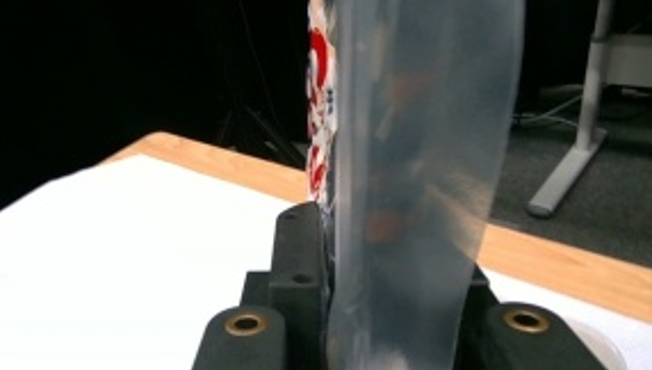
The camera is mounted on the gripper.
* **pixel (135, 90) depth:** 1.5 meters.
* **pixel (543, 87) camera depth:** 1.9 meters.
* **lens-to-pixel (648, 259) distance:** 1.2 meters.
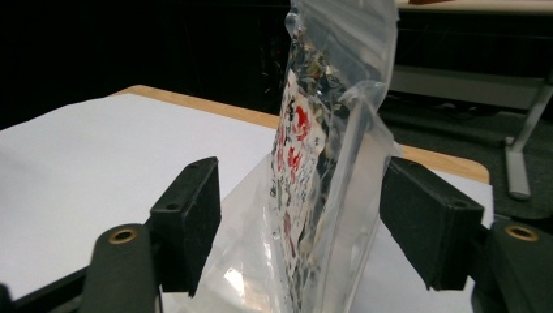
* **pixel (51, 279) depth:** 0.3 meters.
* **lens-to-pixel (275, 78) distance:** 1.9 meters.
